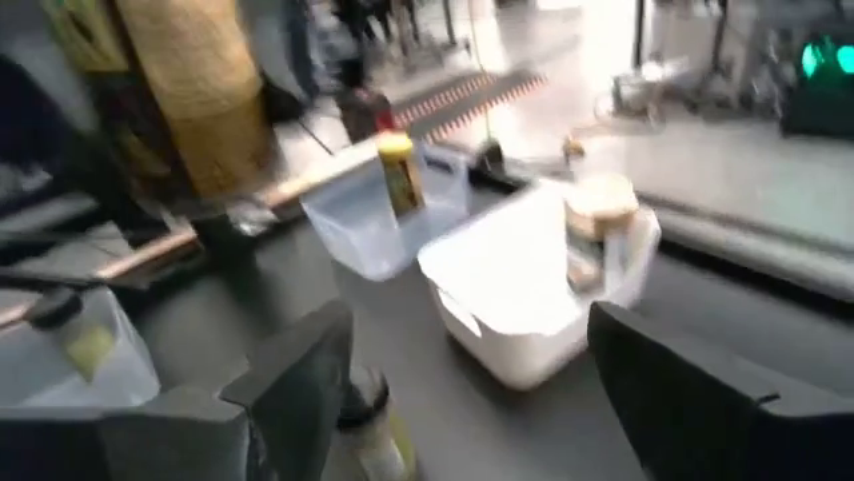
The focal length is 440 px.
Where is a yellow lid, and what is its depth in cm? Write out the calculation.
Position in the image: (392, 140)
Endpoints: (378, 142), (411, 142)
Size in pixels = 411 - 378 = 33 px
Real size ≈ 4.6 cm
Depth = focal length * real size / size in pixels = 440 * 4.6 / 33 = 61.3 cm
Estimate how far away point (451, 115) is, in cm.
356.8
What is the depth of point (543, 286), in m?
0.467
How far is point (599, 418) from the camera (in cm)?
34.1
